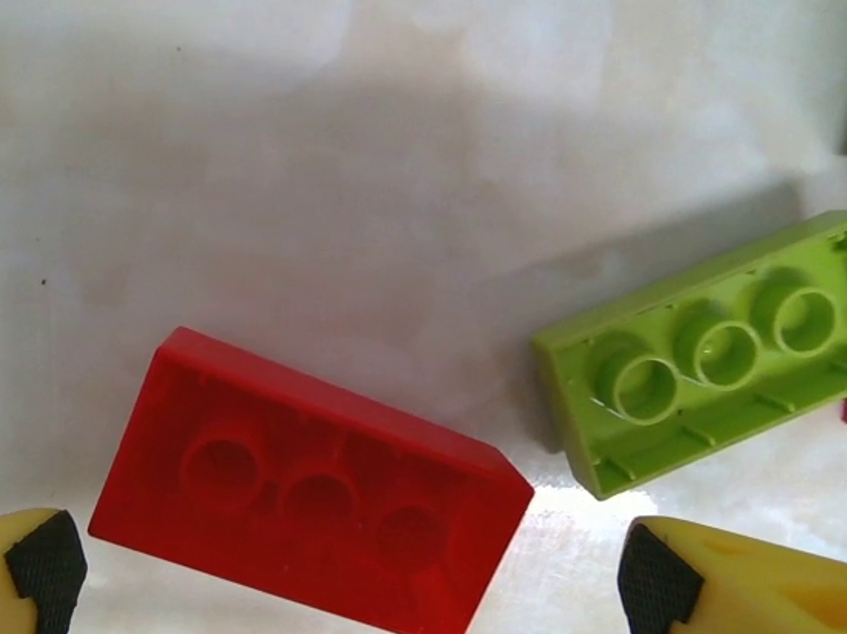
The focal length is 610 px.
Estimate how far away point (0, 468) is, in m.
0.111
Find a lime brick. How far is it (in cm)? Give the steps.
Position in the image: (701, 356)
Opposite edges: (682, 274), (748, 437)
Size in the image = √((748 - 682)² + (437 - 274)²) = 176 px
Actual size ≈ 3.2 cm
Depth = focal length × actual size / size in the image = 610 × 3.2 / 176 = 11.1 cm
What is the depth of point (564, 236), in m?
0.114
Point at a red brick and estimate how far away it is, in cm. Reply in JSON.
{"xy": [307, 511], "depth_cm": 10.0}
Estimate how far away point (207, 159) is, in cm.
10.5
